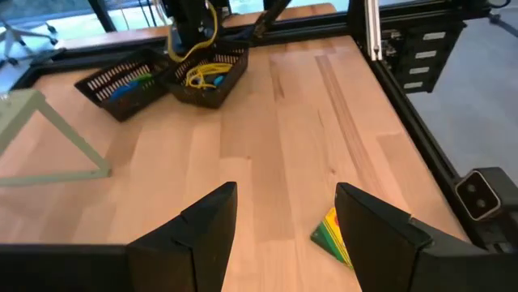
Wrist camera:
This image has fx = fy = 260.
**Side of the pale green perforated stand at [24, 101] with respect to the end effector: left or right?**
left

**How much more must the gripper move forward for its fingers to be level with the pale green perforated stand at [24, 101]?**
17.1 centimetres

